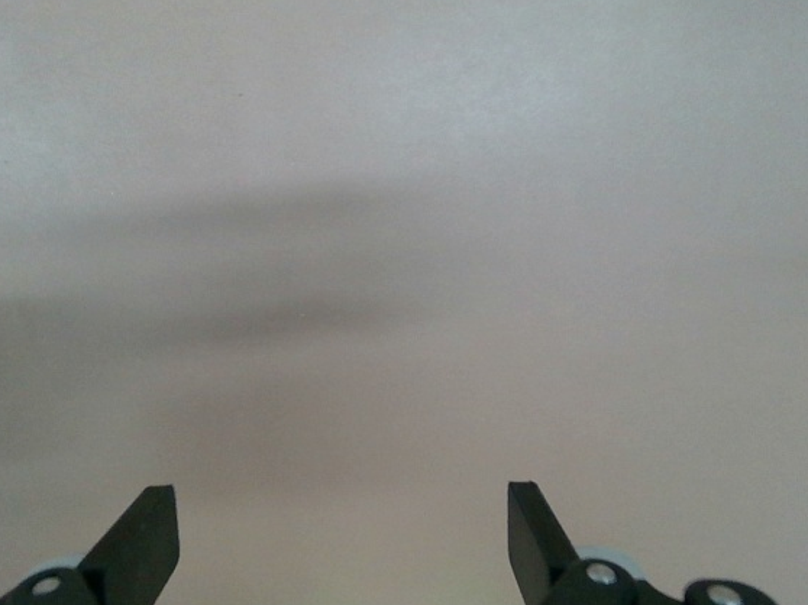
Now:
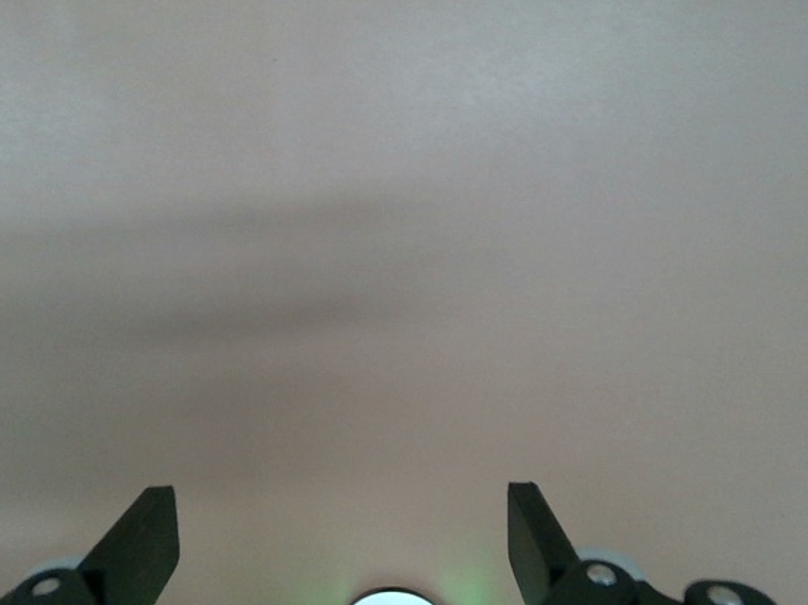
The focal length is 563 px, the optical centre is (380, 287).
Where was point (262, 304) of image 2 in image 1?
[233, 365]
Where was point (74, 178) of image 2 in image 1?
[17, 231]
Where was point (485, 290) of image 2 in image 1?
[480, 345]
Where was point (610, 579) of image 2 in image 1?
on the gripper
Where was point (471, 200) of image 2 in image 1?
[462, 248]
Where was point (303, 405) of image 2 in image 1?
[281, 474]
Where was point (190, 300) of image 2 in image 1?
[152, 362]
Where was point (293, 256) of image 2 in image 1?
[265, 313]
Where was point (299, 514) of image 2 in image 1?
[279, 591]
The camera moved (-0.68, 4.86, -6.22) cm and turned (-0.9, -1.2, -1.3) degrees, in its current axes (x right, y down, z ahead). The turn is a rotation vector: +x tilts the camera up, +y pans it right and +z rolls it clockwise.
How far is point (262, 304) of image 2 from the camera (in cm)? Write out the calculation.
In image 1: (233, 365)
Lens distortion: small
Corrected for the turn = (233, 365) rotated by (0.9, 1.2, 1.3) degrees = (244, 352)
Shift in y = 352 − 304 = 48 px
Pixels from centre = 352 − 287 = 65 px
Depth = (focal length × move down − pixels from centre × move ahead) / shift = (563 × 4.86 − 65 × (-6.22)) / 48 = (2736.18 − (-404.3)) / 48 = 3140.48 / 48 = 65.4 cm
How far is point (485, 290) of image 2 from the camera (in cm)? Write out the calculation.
In image 1: (480, 345)
Lens distortion: small
Corrected for the turn = (480, 345) rotated by (0.9, 1.2, 1.3) degrees = (491, 339)
Shift in y = 339 − 290 = 49 px
Pixels from centre = 339 − 287 = 52 px
Depth = (focal length × move down − pixels from centre × move ahead) / shift = (563 × 4.86 − 52 × (-6.22)) / 49 = (2736.18 − (-323.44)) / 49 = 3059.62 / 49 = 62.4 cm
